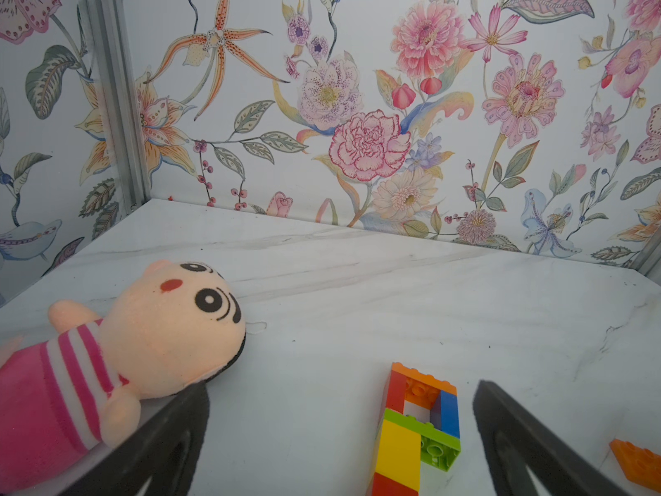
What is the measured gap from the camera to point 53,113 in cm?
39.3

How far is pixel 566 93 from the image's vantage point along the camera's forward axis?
506 mm

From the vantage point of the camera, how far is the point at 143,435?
73 mm

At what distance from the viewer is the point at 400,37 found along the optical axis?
0.46 meters

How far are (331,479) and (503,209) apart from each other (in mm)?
613

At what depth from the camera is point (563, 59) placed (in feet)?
1.57

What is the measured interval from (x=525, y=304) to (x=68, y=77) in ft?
2.52

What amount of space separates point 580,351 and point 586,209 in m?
0.41

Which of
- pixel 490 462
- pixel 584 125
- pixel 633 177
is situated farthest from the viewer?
pixel 633 177

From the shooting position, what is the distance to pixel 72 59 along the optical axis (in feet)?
1.34

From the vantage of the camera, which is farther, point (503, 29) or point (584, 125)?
point (584, 125)

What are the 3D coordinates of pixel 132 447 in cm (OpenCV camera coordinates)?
(-4.7, 4.4, 6.9)

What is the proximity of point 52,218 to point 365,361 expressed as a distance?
47.6cm

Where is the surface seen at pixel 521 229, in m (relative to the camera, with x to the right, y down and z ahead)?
(0.456, -0.042, 0.640)

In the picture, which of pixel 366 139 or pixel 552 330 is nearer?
pixel 552 330

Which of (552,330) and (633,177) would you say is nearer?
(552,330)

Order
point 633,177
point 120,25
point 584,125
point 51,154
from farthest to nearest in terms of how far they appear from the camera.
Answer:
1. point 633,177
2. point 584,125
3. point 120,25
4. point 51,154

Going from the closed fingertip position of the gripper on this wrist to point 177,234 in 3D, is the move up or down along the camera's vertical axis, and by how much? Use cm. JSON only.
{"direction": "up", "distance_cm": 6.9}

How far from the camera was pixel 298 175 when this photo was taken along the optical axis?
565 mm

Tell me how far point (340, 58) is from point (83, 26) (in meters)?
0.38

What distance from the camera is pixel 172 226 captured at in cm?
47.5

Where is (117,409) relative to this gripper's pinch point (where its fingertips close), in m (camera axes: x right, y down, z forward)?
(-0.140, 0.048, 0.089)

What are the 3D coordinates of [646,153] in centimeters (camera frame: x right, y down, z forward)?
(68.1, -19.0, 56.3)

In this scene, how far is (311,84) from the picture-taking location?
491 mm

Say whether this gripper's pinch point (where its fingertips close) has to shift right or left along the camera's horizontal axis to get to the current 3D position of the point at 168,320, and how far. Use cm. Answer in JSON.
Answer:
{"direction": "left", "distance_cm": 12.5}

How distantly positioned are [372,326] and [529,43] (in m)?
0.54

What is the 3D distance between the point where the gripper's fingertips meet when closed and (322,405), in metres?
0.19
